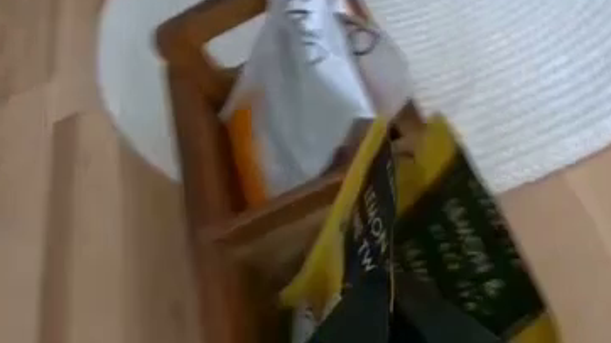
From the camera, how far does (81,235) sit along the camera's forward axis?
260 mm

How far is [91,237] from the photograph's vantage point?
0.256 meters

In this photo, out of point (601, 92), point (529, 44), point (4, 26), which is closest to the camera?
point (601, 92)

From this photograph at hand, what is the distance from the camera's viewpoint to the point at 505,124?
0.201m

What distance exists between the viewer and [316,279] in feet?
0.488

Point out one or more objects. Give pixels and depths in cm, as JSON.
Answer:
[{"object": "orange-and-white sachet", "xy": [296, 80], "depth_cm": 16.7}]

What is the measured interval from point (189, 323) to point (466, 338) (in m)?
0.157

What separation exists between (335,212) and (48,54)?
0.285m

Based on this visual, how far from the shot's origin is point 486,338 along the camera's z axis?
2.83 inches

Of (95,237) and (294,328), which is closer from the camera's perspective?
(294,328)

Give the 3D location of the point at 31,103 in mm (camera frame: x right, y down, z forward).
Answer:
(-162, -40, 337)

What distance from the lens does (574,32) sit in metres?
0.210

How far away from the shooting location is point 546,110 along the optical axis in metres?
0.197

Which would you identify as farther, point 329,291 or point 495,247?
point 329,291

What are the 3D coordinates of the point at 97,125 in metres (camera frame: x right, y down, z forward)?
(-0.110, -0.024, 0.301)

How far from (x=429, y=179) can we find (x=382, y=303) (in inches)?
2.07

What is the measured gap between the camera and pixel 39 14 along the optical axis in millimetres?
396

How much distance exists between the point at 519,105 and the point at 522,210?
1.75 inches
